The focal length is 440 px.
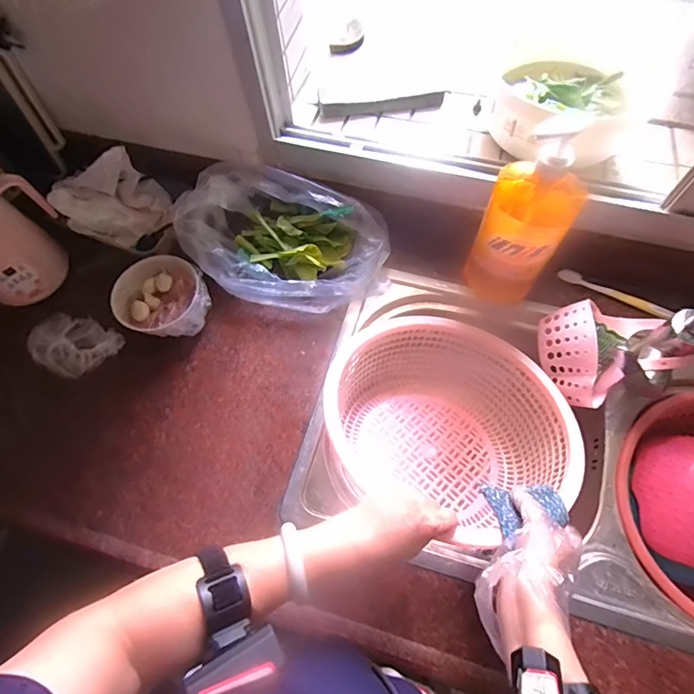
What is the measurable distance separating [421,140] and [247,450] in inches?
20.91

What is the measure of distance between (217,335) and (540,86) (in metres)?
0.61

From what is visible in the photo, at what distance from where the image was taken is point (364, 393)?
65.8 centimetres

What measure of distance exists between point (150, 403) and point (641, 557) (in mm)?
657

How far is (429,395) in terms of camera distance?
0.69 m

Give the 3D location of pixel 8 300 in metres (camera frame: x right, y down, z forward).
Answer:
(-0.497, -0.069, 0.644)

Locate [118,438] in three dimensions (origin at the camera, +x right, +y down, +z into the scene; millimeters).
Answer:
(-308, 124, 592)

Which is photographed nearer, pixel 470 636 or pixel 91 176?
pixel 470 636

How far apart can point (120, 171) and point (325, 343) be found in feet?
1.27

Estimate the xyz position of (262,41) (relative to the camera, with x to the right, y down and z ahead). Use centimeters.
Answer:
(-10.3, -37.3, 53.6)

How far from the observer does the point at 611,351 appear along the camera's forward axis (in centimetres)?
58.1

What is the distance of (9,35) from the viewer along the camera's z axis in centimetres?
55.5

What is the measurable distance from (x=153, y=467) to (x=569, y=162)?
0.62 metres

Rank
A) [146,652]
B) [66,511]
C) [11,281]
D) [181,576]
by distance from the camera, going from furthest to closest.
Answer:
[11,281], [66,511], [181,576], [146,652]

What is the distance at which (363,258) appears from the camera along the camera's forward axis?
634mm

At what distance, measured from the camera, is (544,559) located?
38.9 centimetres

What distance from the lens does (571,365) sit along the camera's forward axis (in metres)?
0.58

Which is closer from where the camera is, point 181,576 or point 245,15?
point 181,576

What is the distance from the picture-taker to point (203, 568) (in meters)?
0.35

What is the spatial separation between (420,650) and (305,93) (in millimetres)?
827

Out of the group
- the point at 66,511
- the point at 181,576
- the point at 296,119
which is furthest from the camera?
the point at 296,119

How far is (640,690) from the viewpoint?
0.47 metres

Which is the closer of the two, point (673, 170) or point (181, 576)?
point (181, 576)
